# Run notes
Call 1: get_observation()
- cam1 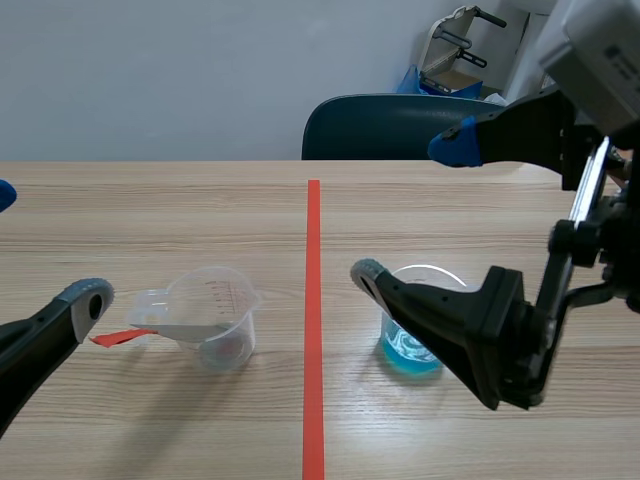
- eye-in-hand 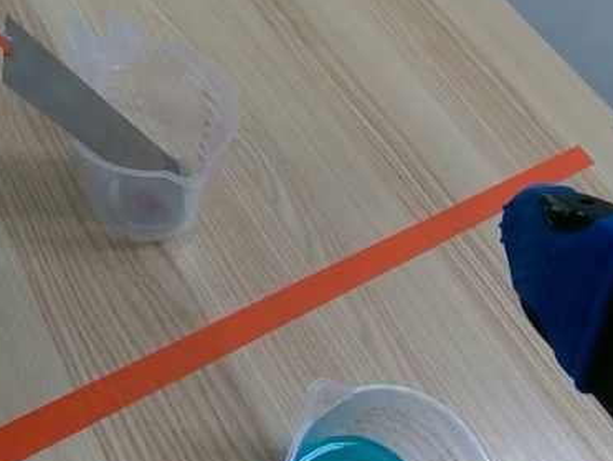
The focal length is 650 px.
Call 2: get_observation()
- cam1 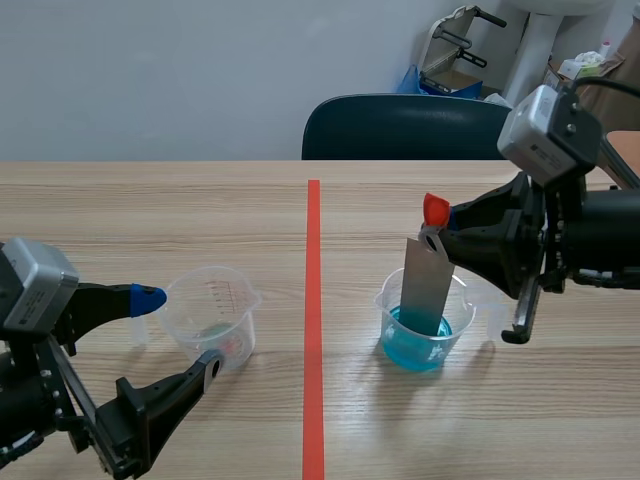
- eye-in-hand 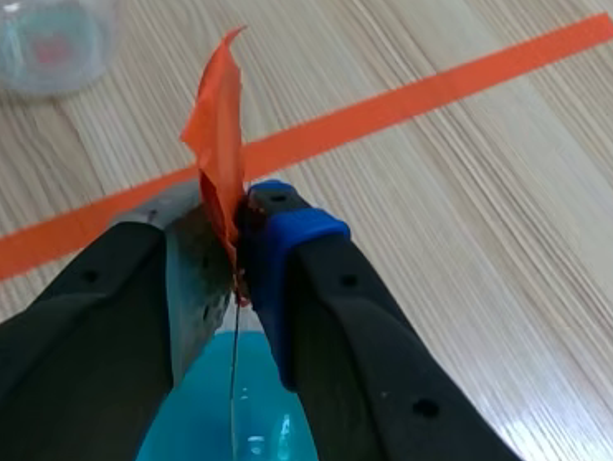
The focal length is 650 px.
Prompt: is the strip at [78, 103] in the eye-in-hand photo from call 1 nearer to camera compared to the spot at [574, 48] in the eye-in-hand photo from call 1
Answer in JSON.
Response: {"answer": true}

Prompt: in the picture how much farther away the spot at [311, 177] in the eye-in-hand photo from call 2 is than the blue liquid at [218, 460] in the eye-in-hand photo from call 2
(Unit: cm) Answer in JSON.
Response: {"answer_cm": 7.0}

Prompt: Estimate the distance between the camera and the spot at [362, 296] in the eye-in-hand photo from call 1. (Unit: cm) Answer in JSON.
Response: {"answer_cm": 40.8}

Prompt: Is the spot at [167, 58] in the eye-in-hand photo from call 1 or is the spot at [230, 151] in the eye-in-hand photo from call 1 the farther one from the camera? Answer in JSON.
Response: {"answer": "spot at [230, 151] in the eye-in-hand photo from call 1"}

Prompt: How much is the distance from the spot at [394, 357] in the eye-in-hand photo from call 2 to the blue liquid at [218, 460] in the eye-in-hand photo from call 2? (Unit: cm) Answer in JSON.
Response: {"answer_cm": 20.3}

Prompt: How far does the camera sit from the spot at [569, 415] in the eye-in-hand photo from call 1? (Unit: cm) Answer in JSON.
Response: {"answer_cm": 40.1}

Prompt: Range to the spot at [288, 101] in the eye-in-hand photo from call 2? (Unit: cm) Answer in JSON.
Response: {"answer_cm": 34.5}

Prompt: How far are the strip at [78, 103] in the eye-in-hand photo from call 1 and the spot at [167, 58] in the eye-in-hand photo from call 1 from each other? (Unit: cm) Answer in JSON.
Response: {"answer_cm": 6.0}

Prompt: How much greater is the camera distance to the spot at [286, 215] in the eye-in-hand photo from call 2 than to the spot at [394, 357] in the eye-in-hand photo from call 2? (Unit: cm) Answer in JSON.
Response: {"answer_cm": 3.6}

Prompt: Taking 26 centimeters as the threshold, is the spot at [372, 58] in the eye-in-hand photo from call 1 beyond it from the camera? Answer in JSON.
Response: {"answer": true}

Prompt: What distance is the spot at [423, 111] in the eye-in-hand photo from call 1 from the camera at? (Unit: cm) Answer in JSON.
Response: {"answer_cm": 50.1}

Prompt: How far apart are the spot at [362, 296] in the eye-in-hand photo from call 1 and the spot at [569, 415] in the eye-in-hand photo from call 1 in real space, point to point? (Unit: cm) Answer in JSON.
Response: {"answer_cm": 14.5}

